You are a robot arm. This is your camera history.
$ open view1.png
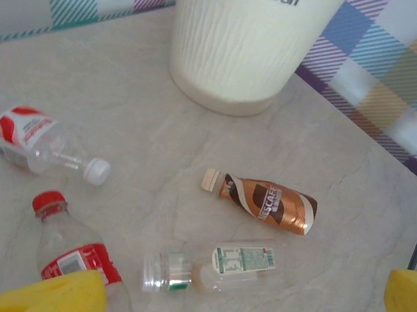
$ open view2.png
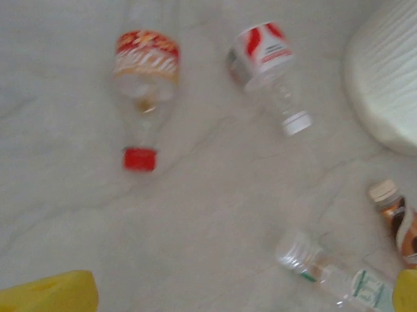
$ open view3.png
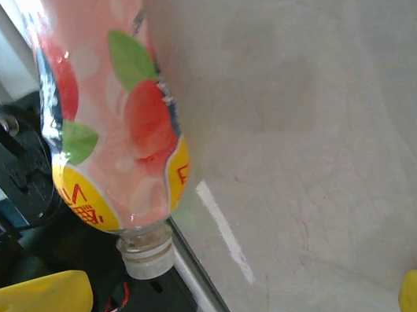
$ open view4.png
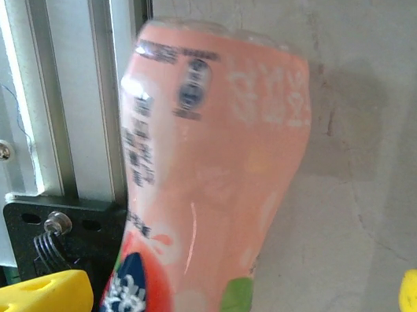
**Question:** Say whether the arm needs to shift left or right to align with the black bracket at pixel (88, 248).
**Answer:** left

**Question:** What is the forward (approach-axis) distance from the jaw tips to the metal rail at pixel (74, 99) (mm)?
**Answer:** 78

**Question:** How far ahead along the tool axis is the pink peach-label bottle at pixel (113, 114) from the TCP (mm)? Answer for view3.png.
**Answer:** 59

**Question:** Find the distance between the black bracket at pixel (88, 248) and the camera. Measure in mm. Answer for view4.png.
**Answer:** 172

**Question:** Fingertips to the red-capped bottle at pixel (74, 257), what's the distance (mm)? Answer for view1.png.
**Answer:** 256

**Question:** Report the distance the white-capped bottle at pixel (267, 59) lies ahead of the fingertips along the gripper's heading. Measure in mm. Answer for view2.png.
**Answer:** 275

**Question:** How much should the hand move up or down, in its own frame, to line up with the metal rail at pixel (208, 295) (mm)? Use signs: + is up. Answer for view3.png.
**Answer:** -124

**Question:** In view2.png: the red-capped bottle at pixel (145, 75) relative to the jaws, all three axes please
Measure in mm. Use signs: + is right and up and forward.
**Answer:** -88, +27, +222

